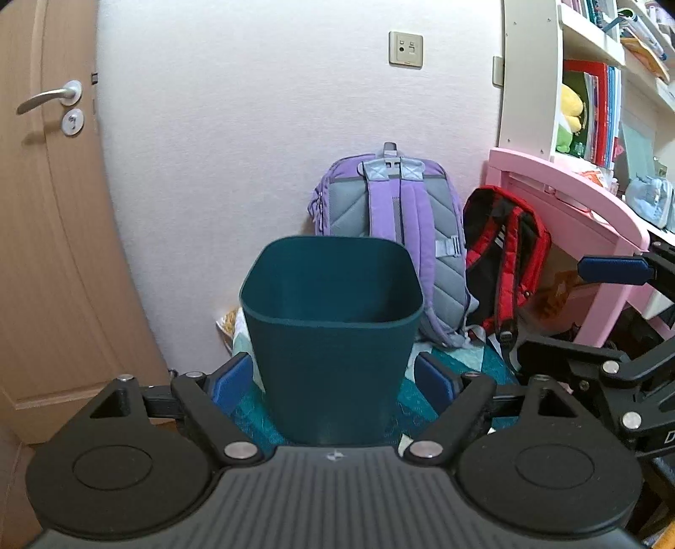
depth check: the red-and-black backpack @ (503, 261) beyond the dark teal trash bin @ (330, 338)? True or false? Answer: True.
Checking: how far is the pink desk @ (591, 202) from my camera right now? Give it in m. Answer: About 0.426 m.
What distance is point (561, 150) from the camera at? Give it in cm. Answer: About 57.4 cm.
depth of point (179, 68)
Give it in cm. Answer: About 49.6 cm.
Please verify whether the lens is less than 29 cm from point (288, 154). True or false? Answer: False.
